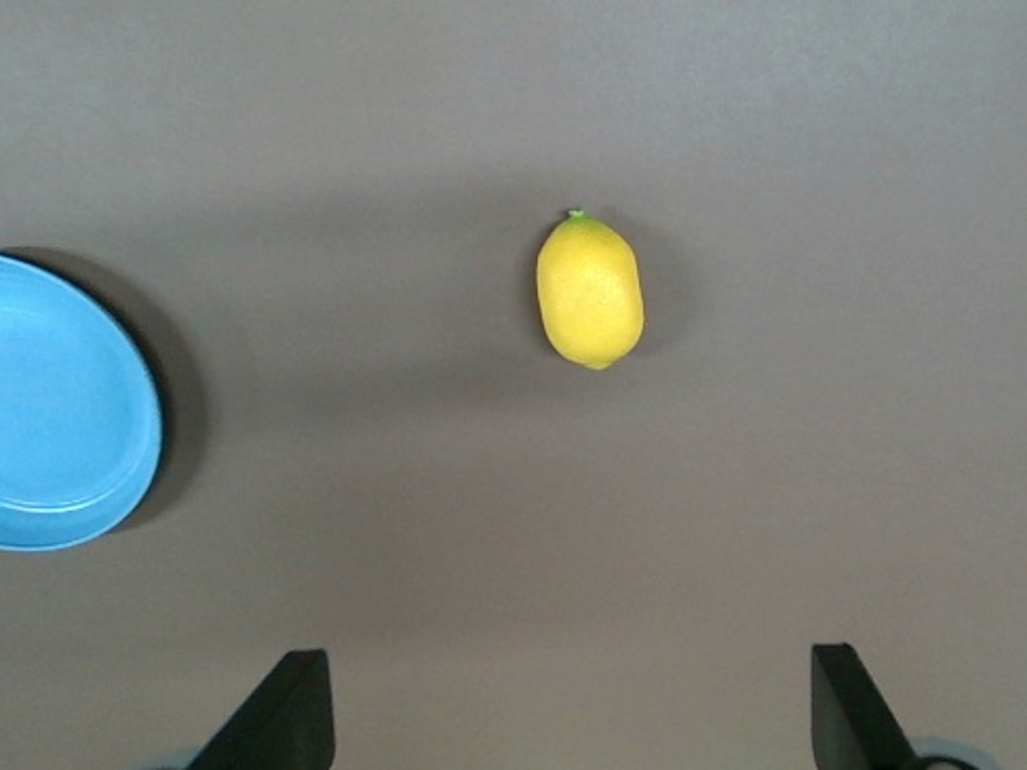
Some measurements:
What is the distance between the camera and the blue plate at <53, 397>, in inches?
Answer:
Roughly 20.4 inches from the viewpoint.
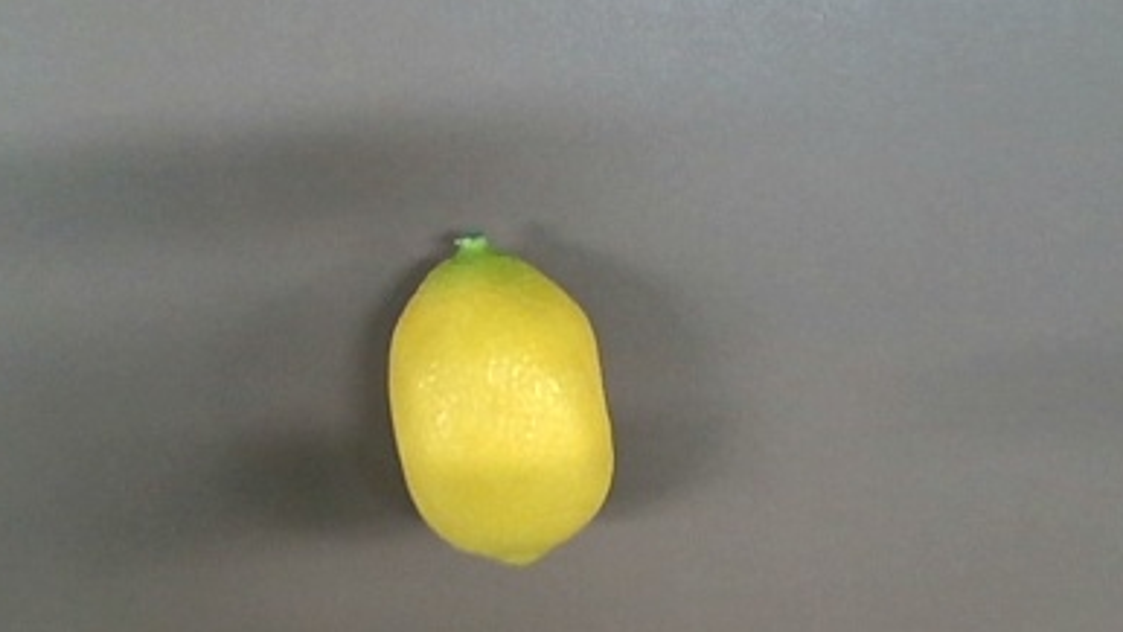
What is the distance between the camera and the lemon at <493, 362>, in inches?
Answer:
Roughly 11.5 inches from the viewpoint.
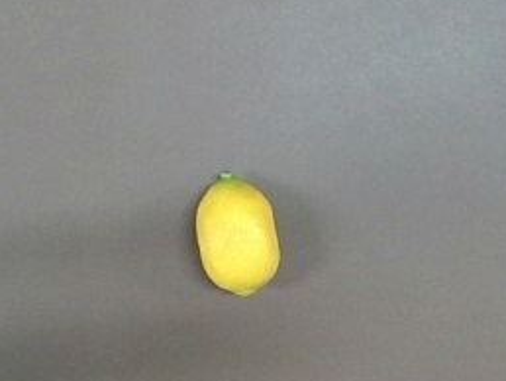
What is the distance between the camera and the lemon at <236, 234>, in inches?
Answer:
Roughly 21.8 inches from the viewpoint.
